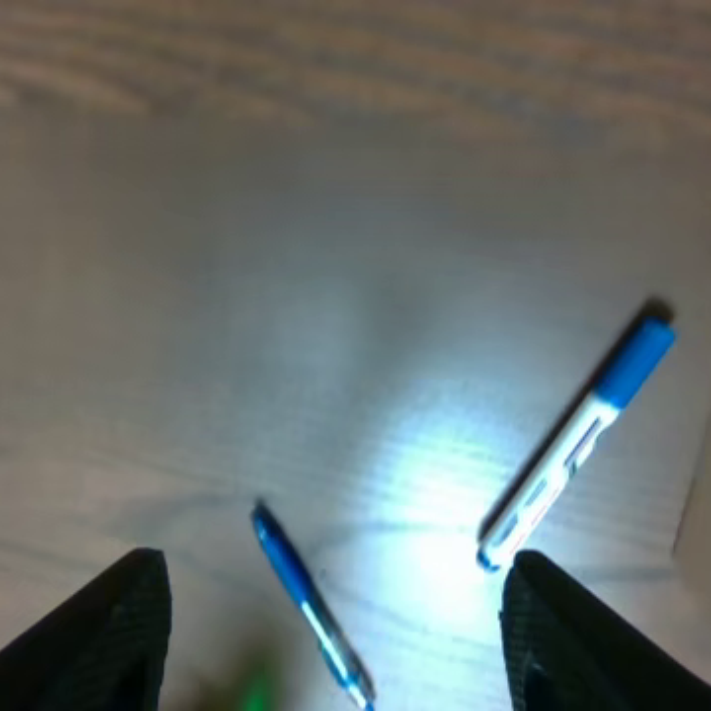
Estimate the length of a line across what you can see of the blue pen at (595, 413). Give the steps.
Actual size ≈ 13.9 cm
Edges: (482, 565), (664, 322)
Size in pixels = sqrt((664 - 482)^2 + (565 - 322)^2) = 304 px
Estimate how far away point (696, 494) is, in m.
0.284
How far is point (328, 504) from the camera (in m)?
0.325
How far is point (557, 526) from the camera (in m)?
0.306
